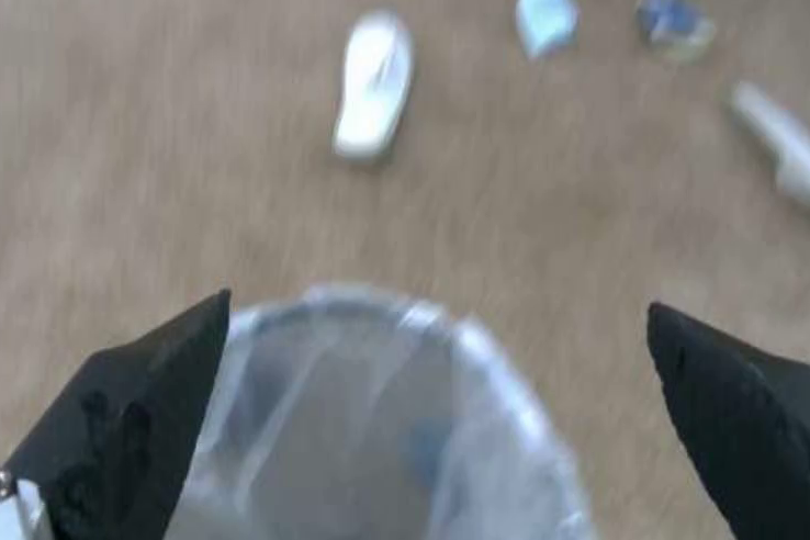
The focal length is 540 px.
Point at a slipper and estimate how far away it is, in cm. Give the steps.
Position in the image: (377, 75)
Endpoints: (343, 81), (409, 91)
Size in pixels = sqrt((409 - 343)**2 + (91 - 81)**2) = 67 px
Real size ~ 10.0 cm
Depth = focal length * real size / size in pixels = 540 * 10.0 / 67 = 80.6 cm
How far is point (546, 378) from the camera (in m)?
0.61
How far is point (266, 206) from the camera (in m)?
0.70
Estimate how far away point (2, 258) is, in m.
0.64
